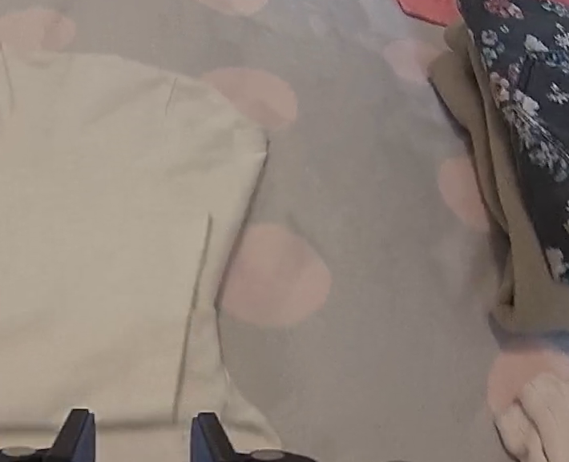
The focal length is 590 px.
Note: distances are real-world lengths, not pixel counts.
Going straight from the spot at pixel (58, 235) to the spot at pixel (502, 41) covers 0.333 metres.
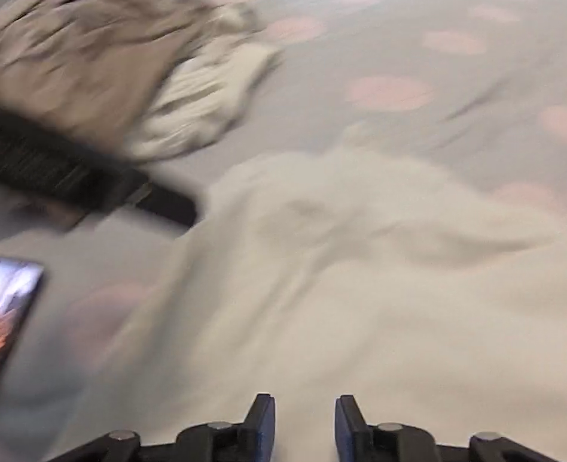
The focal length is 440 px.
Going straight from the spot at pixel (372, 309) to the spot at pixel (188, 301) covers 0.099 metres.
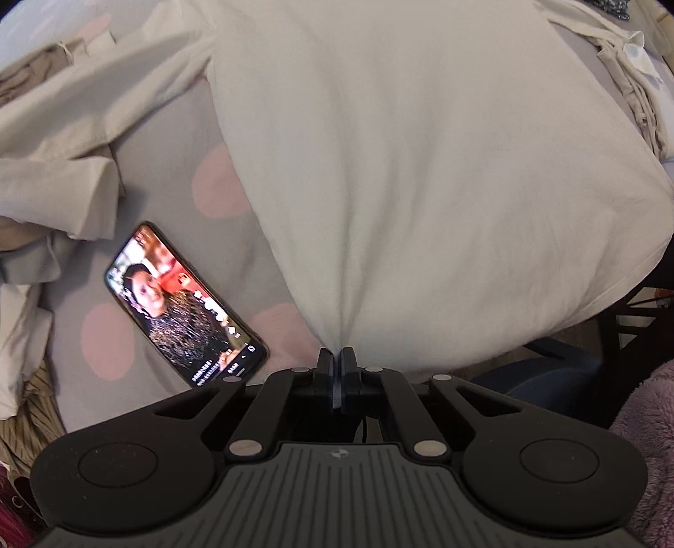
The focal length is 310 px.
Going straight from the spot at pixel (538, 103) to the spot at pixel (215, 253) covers 0.386 metres.
